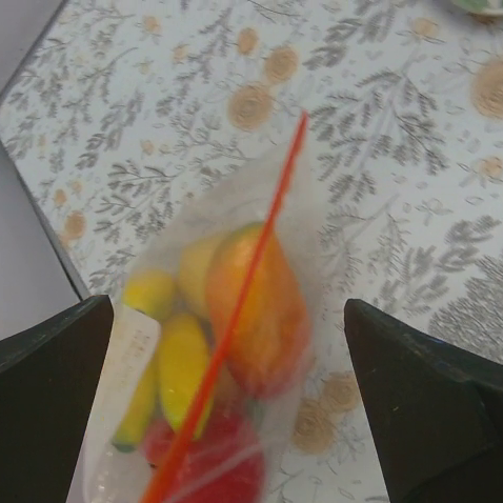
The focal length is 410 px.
Does a rightward nudge carry the yellow fruit at (148, 294) toward the centre or away from the centre of the image? Return JSON. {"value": "toward the centre"}
Would pushing the red fruit at (228, 457) to the right, as seen from the camera, move it toward the yellow fruit at (148, 294)? Return JSON. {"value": "no"}
